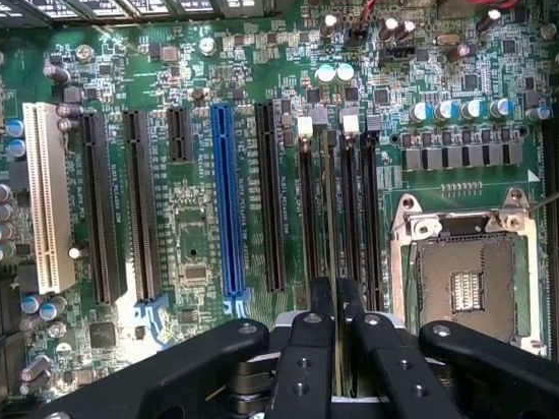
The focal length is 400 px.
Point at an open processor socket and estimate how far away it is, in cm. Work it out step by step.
Location: (464, 283)
Edge pixels: (392, 278), (538, 271)
Size in the image = √((538 − 392)² + (278 − 271)²) = 146 px
Physical size ≈ 7.7 cm
Depth = focal length × physical size ÷ size in the image = 400 × 7.7 ÷ 146 = 21.1 cm
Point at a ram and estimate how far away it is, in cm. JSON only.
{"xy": [327, 205], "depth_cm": 19.6}
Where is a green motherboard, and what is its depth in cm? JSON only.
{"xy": [190, 83], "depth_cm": 19.4}
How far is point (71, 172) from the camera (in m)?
0.192
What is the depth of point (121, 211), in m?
0.194
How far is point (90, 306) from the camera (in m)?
0.195
